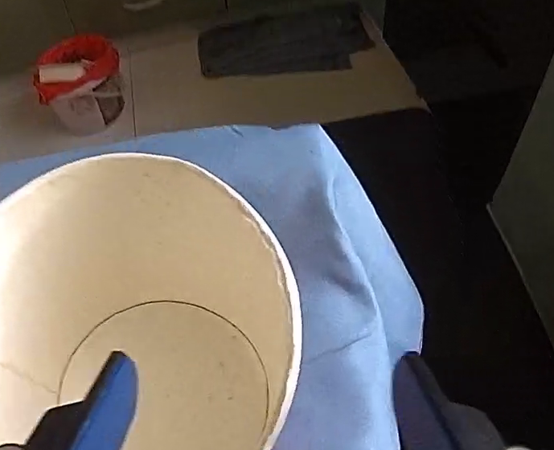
Estimate the distance between the camera and the red-lined waste basket at (80,87). In metres, please. Roughly is fine. Digits only.
Answer:
1.16
Give the depth of point (493,300) relative to the camera. In metres, please. Roughly is fine. Digits only.
Answer:
0.95
Estimate the camera's range to point (385,160). In metres, please. Roughly is fine. Digits only.
Answer:
1.18
If I'm looking through this camera, how far away is point (43,215)? In metres, please. Roughly is fine. Digits only.
Answer:
0.17
How far does the red-lined waste basket at (80,87) sit from point (322,85)? In metres, please. Roughly is fine. Digits only.
Answer:
0.66
Looking at this photo, what's the depth of point (6,344)? In metres, please. Roughly is fine. Digits only.
Answer:
0.17
how much further back is point (11,93) compared to point (338,180)
In metres, please. Roughly is fine. Digits only.
Answer:
1.16
